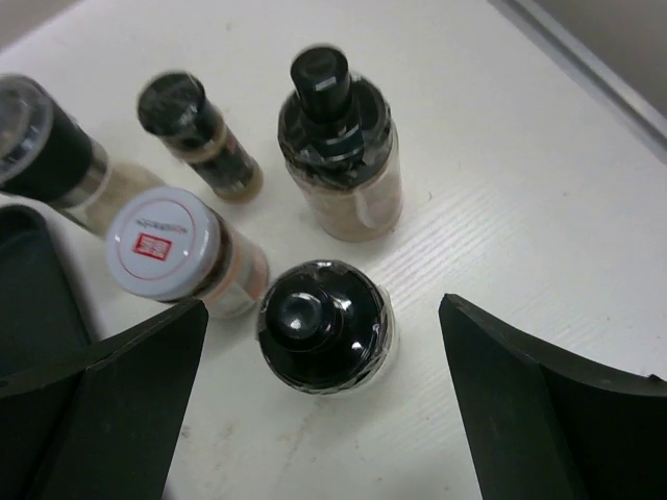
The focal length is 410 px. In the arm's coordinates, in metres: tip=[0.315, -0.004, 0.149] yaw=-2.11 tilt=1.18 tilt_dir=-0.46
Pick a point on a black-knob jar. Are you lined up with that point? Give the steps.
Black-knob jar: at (325, 324)
Where the gripper would land, going straight down: (321, 306)
Gap right in the image ≈ 0.002 m
Gap up in the image ≈ -0.007 m
Image right, in the arm's axes = (cos(yaw), sin(yaw)) = (cos(-2.11), sin(-2.11)) = (-0.513, -0.858)
Image up, in the arm's axes = (-sin(yaw), cos(yaw)) = (0.858, -0.513)
Move = gap right * image right + gap up * image up = 0.002 * (-0.513, -0.858) + (-0.007) * (0.858, -0.513) = (-0.007, 0.002) m
Target = tip + move = (0.315, -0.004) + (-0.007, 0.002) = (0.308, -0.002) m
Distance to move = sqrt((-0.007)^2 + 0.002^2) = 0.007 m
Lined up (within 0.02 m)? 0.007 < 0.02, so yes
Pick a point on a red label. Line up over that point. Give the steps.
Red label: at (165, 246)
Where the gripper would land, going straight down: (321, 306)
Gap right in the image ≈ -0.090 m
Gap up in the image ≈ 0.041 m
Image right, in the arm's axes = (cos(yaw), sin(yaw)) = (cos(-2.11), sin(-2.11)) = (-0.513, -0.858)
Image up, in the arm's axes = (-sin(yaw), cos(yaw)) = (0.858, -0.513)
Move = gap right * image right + gap up * image up = -0.090 * (-0.513, -0.858) + 0.041 * (0.858, -0.513) = (0.081, 0.056) m
Target = tip + move = (0.315, -0.004) + (0.081, 0.056) = (0.396, 0.052) m
Distance to move = sqrt(0.081^2 + 0.056^2) = 0.098 m
Already lined up (within 0.02 m)? 0.098 >= 0.02, so no
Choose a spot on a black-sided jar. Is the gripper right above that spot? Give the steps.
Black-sided jar: at (41, 146)
Where the gripper would land, going straight down: (321, 306)
Gap right in the image ≈ -0.144 m
Gap up in the image ≈ 0.086 m
Image right, in the arm's axes = (cos(yaw), sin(yaw)) = (cos(-2.11), sin(-2.11)) = (-0.513, -0.858)
Image up, in the arm's axes = (-sin(yaw), cos(yaw)) = (0.858, -0.513)
Move = gap right * image right + gap up * image up = -0.144 * (-0.513, -0.858) + 0.086 * (0.858, -0.513) = (0.148, 0.079) m
Target = tip + move = (0.315, -0.004) + (0.148, 0.079) = (0.463, 0.075) m
Distance to move = sqrt(0.148^2 + 0.079^2) = 0.168 m
Lined up (within 0.02 m)? 0.168 >= 0.02, so no
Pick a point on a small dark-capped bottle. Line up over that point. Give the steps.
Small dark-capped bottle: at (193, 130)
Where the gripper would land, going straight down: (321, 306)
Gap right in the image ≈ -0.080 m
Gap up in the image ≈ 0.107 m
Image right, in the arm's axes = (cos(yaw), sin(yaw)) = (cos(-2.11), sin(-2.11)) = (-0.513, -0.858)
Image up, in the arm's axes = (-sin(yaw), cos(yaw)) = (0.858, -0.513)
Move = gap right * image right + gap up * image up = -0.080 * (-0.513, -0.858) + 0.107 * (0.858, -0.513) = (0.133, 0.014) m
Target = tip + move = (0.315, -0.004) + (0.133, 0.014) = (0.448, 0.010) m
Distance to move = sqrt(0.133^2 + 0.014^2) = 0.134 m
Already lined up (within 0.02 m)? 0.134 >= 0.02, so no
